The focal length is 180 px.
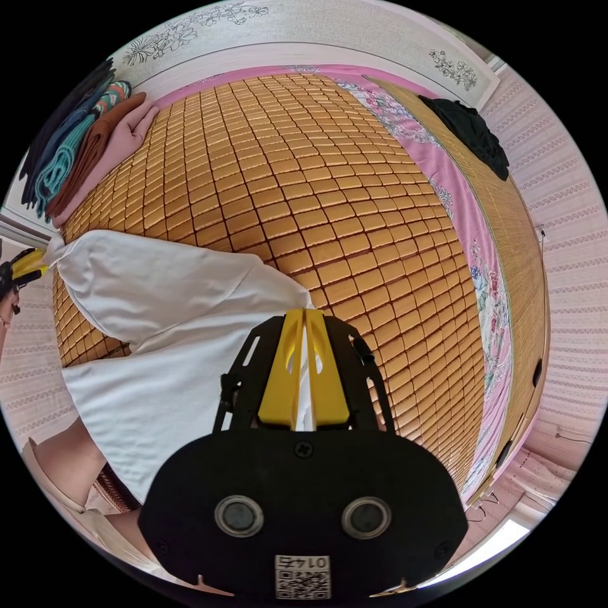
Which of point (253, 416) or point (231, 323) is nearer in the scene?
point (253, 416)

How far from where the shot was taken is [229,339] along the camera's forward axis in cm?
18.4

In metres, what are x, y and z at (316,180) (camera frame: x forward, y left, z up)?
(0.208, -0.016, 0.179)

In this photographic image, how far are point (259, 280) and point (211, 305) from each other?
0.06 meters

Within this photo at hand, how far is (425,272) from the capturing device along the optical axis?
0.23 metres

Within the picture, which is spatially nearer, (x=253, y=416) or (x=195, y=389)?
(x=253, y=416)

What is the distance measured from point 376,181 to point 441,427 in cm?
43.2

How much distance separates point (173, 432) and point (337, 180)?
417 millimetres

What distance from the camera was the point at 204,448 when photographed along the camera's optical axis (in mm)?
41

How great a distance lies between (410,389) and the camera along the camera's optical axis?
0.711 feet

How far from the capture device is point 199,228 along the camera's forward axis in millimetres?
183

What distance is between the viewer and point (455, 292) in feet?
0.77

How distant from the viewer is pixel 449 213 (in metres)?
0.24

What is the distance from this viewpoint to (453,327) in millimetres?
231

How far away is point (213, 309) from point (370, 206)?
0.789ft

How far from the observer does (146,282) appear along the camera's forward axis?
0.17 m

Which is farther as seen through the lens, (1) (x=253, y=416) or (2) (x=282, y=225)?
(2) (x=282, y=225)

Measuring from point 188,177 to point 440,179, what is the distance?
46.4 cm

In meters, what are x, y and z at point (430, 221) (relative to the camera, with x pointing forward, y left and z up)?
(0.230, -0.204, 0.145)

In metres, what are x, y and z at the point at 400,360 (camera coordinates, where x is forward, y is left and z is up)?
(0.214, -0.127, -0.066)

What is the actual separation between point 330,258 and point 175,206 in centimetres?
21.9
